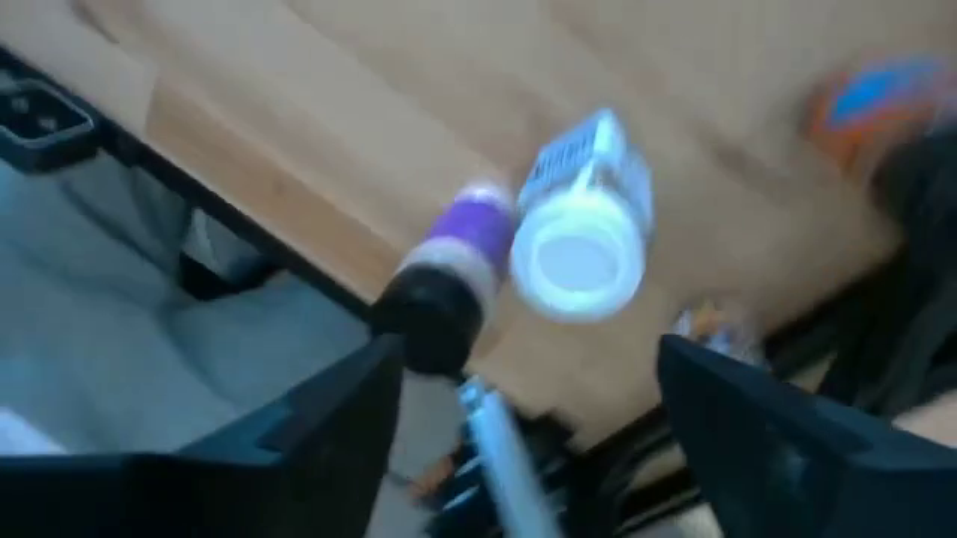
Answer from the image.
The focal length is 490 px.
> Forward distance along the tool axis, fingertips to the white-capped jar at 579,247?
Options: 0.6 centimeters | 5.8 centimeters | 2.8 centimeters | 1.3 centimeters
5.8 centimeters
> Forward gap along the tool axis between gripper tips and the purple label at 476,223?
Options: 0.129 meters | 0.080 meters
0.129 meters
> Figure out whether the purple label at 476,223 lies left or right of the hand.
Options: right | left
left
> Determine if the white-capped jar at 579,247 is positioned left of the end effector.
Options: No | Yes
No
